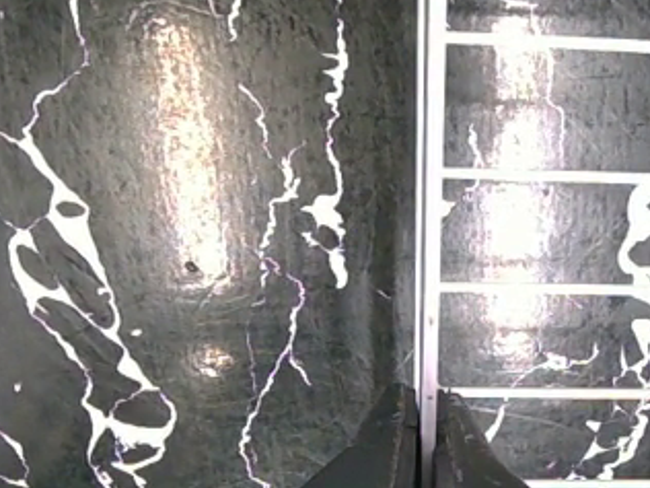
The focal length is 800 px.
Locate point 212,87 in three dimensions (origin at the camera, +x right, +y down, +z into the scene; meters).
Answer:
(-0.027, -0.038, 0.208)

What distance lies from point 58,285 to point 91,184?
3.1cm

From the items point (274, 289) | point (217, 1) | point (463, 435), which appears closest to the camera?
point (463, 435)

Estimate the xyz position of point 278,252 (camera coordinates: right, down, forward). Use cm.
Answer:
(-1.2, 0.2, 22.1)

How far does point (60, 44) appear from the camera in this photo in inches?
8.18

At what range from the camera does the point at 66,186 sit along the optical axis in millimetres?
220

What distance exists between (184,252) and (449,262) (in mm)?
72

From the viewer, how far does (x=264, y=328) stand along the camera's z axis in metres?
0.229

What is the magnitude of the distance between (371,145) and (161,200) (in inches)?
2.24

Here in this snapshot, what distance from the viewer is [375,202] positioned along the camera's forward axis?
21.4 cm

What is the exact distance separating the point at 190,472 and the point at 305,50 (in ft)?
0.425

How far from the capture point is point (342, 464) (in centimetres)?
10.3

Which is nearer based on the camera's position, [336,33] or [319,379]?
[336,33]

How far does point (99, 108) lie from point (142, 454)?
102 mm

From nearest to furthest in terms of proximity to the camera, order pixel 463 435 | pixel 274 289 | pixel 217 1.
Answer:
pixel 463 435
pixel 217 1
pixel 274 289

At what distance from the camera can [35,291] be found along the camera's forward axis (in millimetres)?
230

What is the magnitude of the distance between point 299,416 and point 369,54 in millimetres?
106

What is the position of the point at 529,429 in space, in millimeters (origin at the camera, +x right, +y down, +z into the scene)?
(62, 56, 234)

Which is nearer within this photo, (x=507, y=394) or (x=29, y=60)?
(x=29, y=60)

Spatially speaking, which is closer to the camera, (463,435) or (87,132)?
(463,435)

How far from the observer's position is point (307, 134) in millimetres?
210

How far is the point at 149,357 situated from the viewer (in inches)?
9.24

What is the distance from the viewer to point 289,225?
21.8 cm
